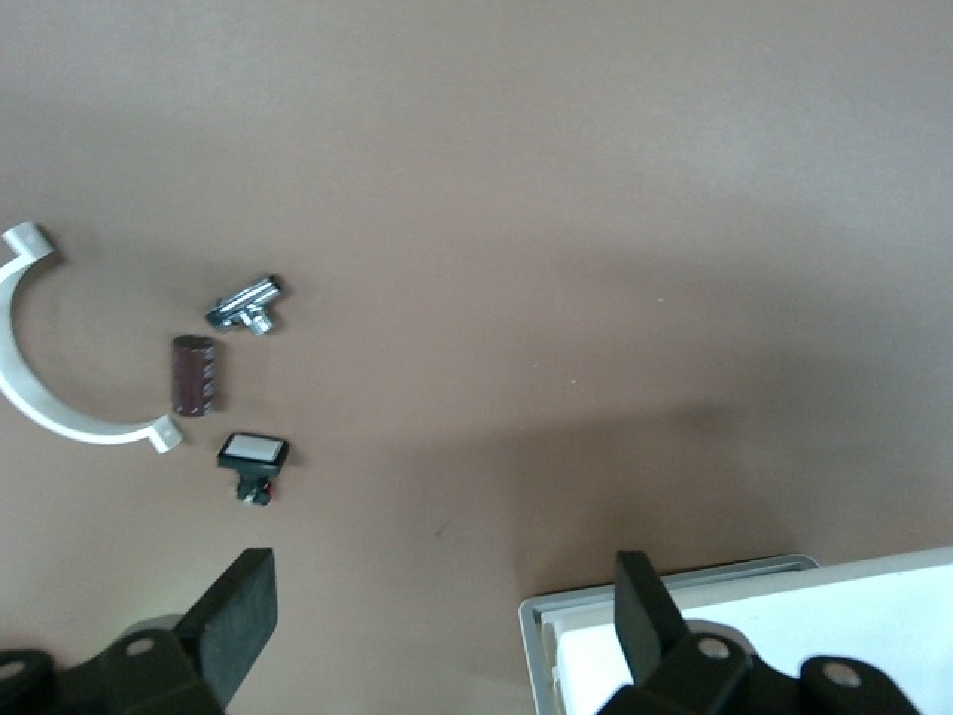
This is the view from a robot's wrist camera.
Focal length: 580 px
If the photo were rotated a quarter turn counterclockwise, would the white curved clip end up nearer the bottom or top?
=> bottom
From the camera's view, does putting your hand on the right side of the white curved clip and pushing move the white curved clip toward the brown cylinder at (197, 373)?
=> no
